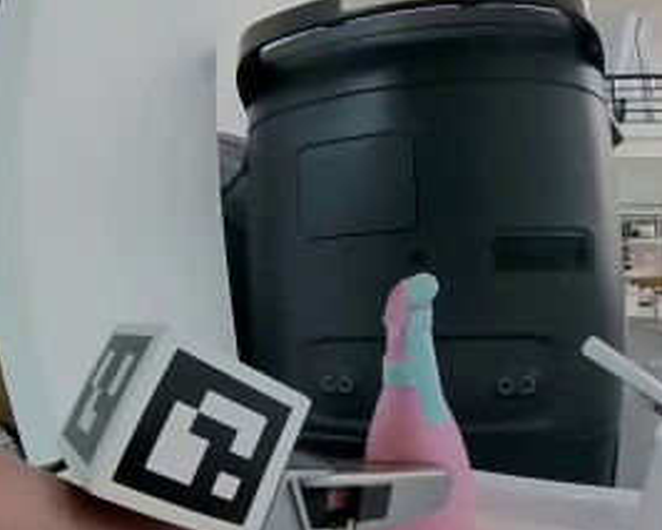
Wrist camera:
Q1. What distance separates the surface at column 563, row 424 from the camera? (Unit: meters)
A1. 0.384 m

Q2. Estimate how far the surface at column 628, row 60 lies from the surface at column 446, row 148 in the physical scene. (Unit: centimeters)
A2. 653.7 cm

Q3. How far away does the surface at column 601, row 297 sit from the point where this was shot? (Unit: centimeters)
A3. 39.1 cm

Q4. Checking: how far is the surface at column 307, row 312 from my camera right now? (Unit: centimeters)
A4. 50.4 cm

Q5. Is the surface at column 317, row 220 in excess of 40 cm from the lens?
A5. Yes

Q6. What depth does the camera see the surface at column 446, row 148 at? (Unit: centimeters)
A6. 44.1 cm

